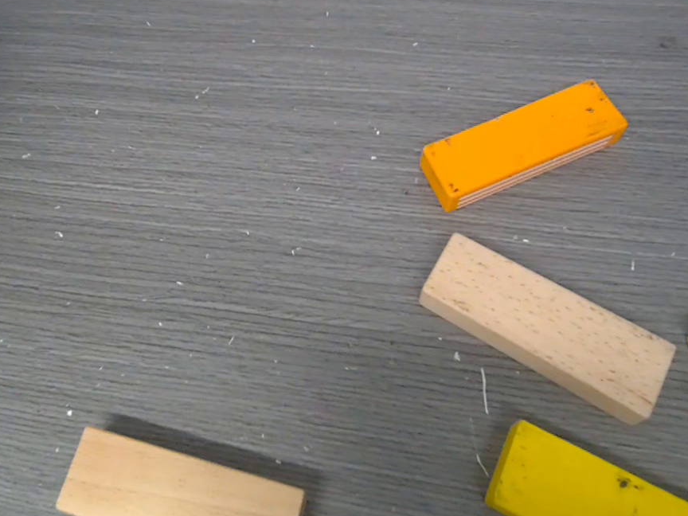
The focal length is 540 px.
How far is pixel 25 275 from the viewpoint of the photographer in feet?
0.81

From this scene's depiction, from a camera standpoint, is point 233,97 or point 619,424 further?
point 233,97

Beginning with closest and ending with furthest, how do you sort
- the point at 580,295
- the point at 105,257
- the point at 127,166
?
1. the point at 580,295
2. the point at 105,257
3. the point at 127,166

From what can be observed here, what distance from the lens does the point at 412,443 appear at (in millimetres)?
206

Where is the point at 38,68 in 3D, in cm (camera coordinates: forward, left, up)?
(30.2, 17.9, 10.3)

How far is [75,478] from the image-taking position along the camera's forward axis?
0.19m

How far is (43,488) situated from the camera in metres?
0.21

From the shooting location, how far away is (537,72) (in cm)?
27.8

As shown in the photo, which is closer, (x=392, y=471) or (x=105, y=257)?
(x=392, y=471)

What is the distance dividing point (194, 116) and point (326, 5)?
0.10 metres

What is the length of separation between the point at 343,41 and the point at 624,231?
0.17 metres

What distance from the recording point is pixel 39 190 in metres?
0.27

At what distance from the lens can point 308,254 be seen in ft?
0.80

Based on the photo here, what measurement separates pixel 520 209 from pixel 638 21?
4.98 inches

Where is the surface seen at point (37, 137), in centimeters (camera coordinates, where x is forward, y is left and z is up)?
(28.0, 16.7, 6.1)

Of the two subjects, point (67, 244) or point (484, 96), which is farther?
point (484, 96)

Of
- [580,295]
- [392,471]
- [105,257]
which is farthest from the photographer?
[105,257]

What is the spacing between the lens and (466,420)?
0.21 metres

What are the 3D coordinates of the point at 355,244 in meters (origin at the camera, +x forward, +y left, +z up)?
(0.243, -0.004, 0.005)

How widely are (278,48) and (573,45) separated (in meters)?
0.15

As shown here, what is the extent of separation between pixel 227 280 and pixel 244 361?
0.04m

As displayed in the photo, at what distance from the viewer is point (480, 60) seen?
0.28 m

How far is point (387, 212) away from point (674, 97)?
148mm
